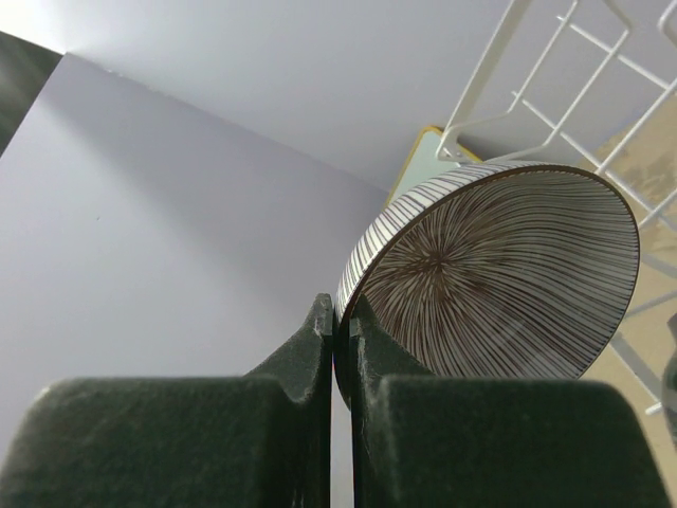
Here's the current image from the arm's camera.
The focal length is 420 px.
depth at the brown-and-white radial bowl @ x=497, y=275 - 0.18 m
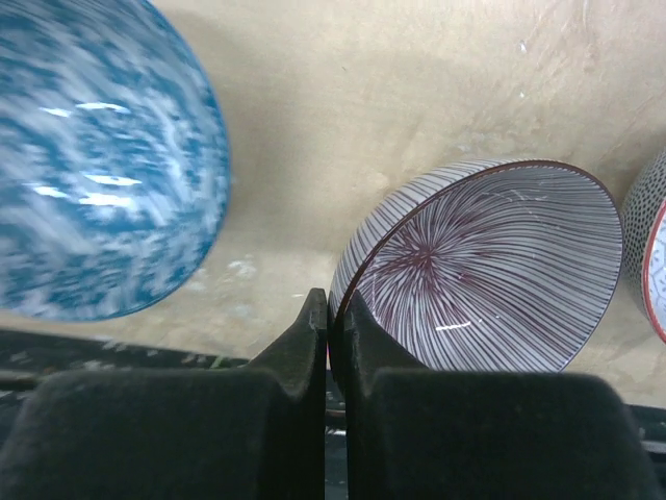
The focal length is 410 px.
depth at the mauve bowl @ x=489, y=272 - 0.19 m
